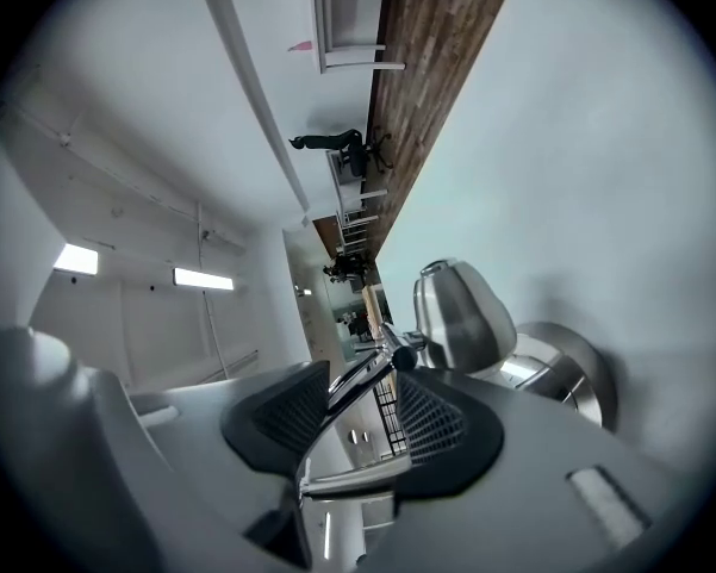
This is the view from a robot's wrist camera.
Depth-wise, of point (294, 318) and point (315, 223), the nearer is point (294, 318).
Depth comparison of point (284, 131) and point (318, 213): the farther is point (318, 213).
The image puts point (349, 232) at a depth of 4.84 m.
The distance between the lens and point (335, 440) is 3.63 m.
The scene depth at point (309, 220) is 4.18 m.
Taking depth into account, point (349, 232) and point (315, 223) are 0.98 m apart.
